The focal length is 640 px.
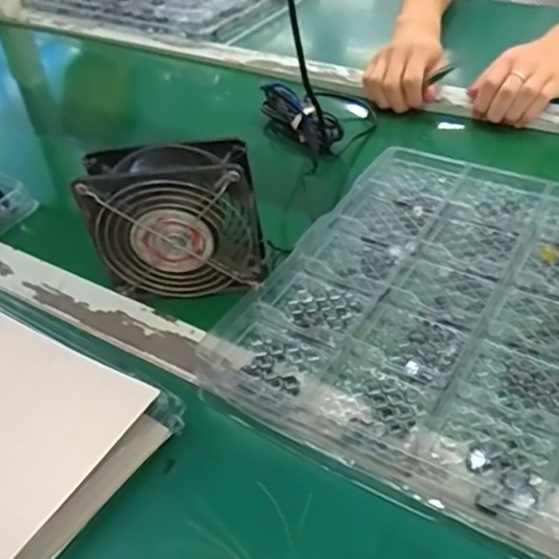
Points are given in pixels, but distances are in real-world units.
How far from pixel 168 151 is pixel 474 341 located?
254 mm

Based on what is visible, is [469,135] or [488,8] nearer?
[469,135]

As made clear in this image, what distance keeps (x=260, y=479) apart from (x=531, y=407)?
0.545 ft

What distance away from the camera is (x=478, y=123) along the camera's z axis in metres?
0.70

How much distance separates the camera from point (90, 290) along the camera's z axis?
1.704 ft

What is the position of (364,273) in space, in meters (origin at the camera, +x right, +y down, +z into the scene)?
(0.065, -0.004, 0.482)

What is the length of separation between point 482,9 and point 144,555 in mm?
945

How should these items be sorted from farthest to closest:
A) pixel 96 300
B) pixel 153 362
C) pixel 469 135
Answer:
pixel 469 135
pixel 96 300
pixel 153 362

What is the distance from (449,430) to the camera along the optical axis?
1.211 ft

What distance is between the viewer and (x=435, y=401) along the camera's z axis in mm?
384

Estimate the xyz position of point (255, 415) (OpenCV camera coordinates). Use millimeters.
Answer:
(-16, 88, 419)

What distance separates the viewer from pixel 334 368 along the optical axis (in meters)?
0.41

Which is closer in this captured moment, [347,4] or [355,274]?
[355,274]

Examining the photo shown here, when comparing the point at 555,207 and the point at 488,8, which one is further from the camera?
the point at 488,8

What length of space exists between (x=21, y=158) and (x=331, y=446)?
1.44 meters

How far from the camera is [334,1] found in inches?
43.97

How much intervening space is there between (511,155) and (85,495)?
0.55 meters

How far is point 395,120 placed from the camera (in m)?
0.73

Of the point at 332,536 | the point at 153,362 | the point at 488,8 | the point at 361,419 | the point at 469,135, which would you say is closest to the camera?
the point at 332,536

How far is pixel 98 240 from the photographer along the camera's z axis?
0.48m

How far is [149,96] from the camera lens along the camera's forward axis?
1358 mm

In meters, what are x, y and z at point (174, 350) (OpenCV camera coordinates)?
(-0.075, 0.050, 0.459)

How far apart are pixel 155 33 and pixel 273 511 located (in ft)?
2.69
